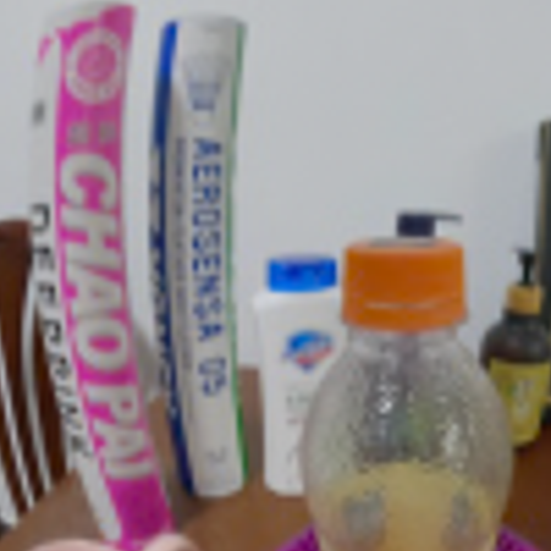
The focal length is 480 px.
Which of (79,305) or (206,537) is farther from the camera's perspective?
(206,537)

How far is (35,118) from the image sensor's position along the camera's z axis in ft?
0.859

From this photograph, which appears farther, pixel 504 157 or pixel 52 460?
pixel 52 460

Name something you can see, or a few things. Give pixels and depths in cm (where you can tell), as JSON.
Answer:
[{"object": "white jar", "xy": [300, 355], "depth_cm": 37.3}, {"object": "clear plastic bottle", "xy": [404, 493]}]

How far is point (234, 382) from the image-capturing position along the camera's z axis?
0.396m

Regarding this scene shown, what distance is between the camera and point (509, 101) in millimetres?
510

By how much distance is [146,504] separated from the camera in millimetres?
329

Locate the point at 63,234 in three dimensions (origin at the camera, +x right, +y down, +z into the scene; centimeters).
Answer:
(-13.2, -2.8, 27.3)

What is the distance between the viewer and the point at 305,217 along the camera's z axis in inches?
24.23

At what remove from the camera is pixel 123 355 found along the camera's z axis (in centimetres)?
30.9

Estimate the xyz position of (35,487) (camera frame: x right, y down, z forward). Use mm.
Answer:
(-442, 332, 692)

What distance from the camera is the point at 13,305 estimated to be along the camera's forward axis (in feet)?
2.174

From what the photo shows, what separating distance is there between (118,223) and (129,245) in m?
0.446

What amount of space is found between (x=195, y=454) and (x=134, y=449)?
8.7 centimetres

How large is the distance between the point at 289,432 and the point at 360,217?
0.304 metres

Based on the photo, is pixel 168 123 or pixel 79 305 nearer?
pixel 79 305

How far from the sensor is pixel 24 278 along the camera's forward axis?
0.655 meters

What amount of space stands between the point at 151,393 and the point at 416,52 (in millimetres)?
604
